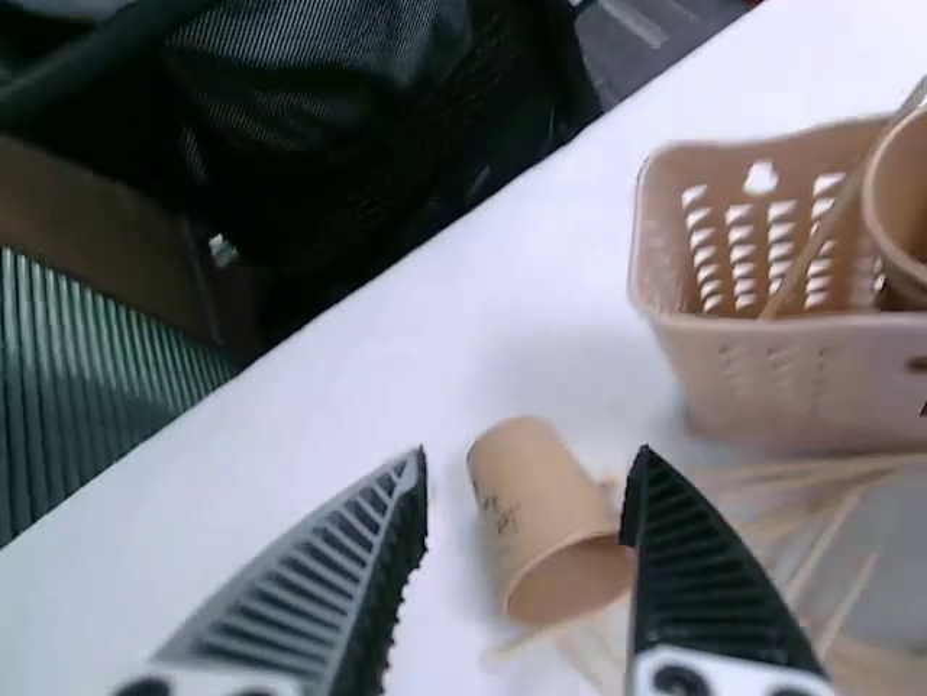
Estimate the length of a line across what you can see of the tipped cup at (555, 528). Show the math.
True span: about 10.2 cm
Edges: (529, 417), (576, 617)
Apparent span = sqrt((576 - 529)^2 + (617 - 417)^2) = 205 px
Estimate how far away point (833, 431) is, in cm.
29.1
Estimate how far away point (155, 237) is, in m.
1.223
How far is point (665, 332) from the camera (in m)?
0.221
